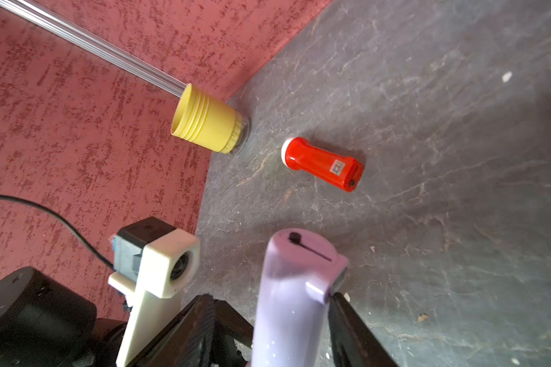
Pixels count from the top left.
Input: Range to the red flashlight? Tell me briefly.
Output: Depth: 283 mm.
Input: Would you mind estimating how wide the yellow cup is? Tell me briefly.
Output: Something like 103 mm.
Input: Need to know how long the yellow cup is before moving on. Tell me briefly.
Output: It measures roughly 171 mm.
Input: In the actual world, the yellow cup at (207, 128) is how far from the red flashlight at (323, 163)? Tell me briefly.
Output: approx 297 mm
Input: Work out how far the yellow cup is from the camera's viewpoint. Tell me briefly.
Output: Somewhere near 483 mm.
